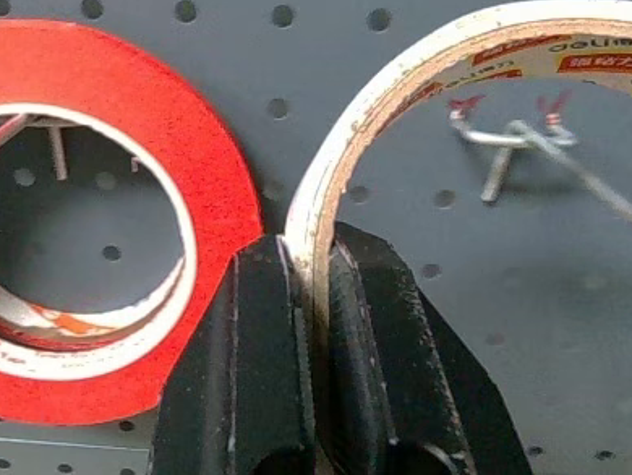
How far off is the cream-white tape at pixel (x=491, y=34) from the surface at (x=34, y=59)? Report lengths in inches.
About 4 inches.
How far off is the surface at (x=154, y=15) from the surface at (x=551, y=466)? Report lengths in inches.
About 8 inches.
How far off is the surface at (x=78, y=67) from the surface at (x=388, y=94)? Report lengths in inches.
About 4 inches.
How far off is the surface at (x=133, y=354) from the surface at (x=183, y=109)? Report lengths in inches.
About 3 inches.
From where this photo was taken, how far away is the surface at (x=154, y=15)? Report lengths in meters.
0.16 meters, roughly.
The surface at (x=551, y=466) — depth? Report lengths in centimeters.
Maybe 24 centimeters.
